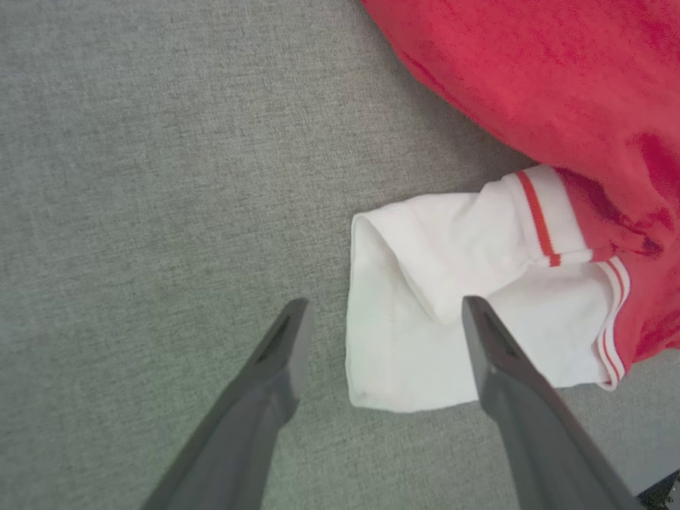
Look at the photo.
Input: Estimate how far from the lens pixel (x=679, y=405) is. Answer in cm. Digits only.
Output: 18.1
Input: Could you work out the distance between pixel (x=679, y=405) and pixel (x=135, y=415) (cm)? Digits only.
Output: 26.1
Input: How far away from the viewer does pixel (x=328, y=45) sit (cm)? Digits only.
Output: 15.6
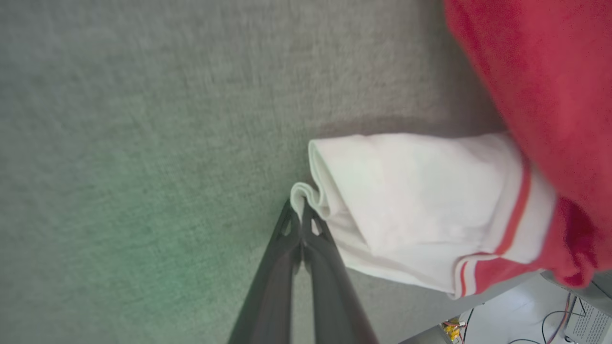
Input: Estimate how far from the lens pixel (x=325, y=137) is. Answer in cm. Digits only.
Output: 8.3
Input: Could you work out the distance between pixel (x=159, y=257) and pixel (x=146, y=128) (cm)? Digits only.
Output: 4.8
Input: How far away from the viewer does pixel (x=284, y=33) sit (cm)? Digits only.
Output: 6.9
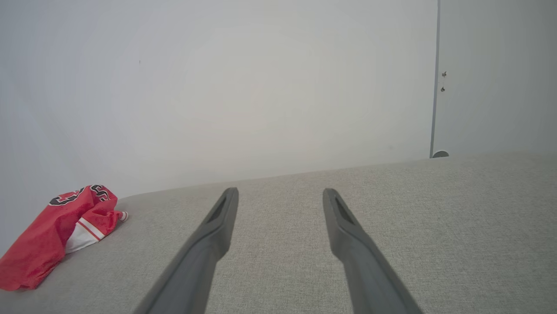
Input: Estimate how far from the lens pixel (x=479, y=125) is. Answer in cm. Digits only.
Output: 55.8
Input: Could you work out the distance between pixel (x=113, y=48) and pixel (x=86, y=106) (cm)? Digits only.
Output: 23.0
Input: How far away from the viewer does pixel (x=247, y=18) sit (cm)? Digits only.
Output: 52.0
